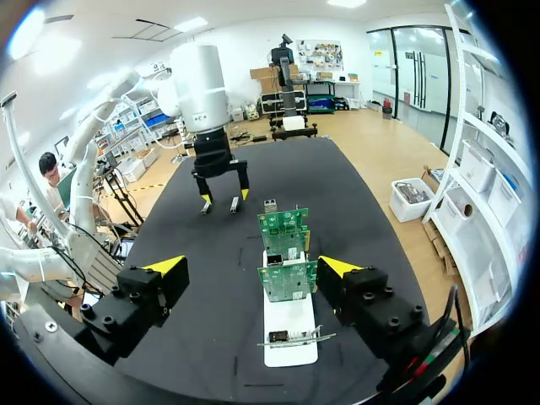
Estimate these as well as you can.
Input: Checking: how far is point (291, 311) from my camera right now?
Output: From where the picture was taken, point (291, 311) is about 0.24 metres away.
Input: In three-dimensional space, how far apart are point (405, 208) and point (342, 120)?
Output: The direct distance between point (405, 208) and point (342, 120) works out to 2.45 metres.
Input: Could you figure out which of point (342, 120) and point (365, 175) is farther away?
Output: When point (342, 120) and point (365, 175) are compared by camera distance, the farther is point (342, 120).
